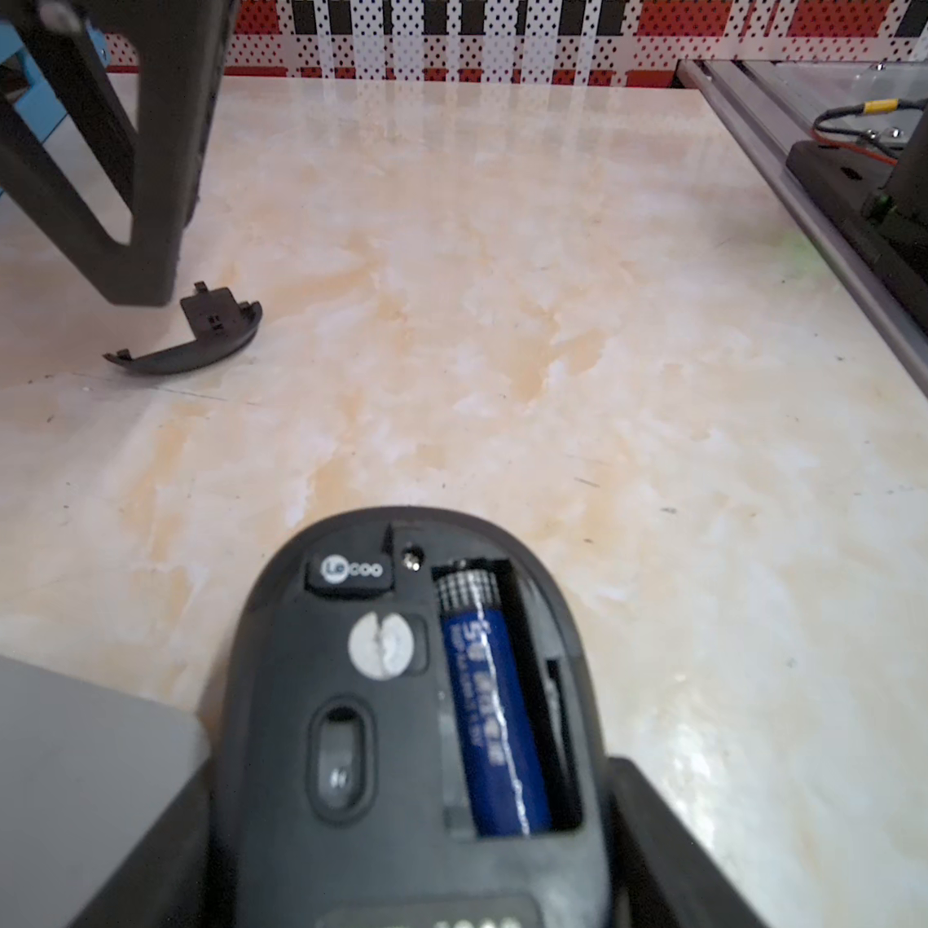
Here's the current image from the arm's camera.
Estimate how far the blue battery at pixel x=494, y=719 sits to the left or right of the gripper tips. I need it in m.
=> 0.012 meters to the right
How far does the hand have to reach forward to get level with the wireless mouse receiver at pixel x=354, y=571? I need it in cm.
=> ~1.3 centimeters
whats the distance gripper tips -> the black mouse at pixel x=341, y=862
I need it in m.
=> ~0.029 meters
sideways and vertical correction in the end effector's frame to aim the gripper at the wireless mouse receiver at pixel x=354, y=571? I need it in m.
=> 0.010 meters to the left, 0.035 meters up
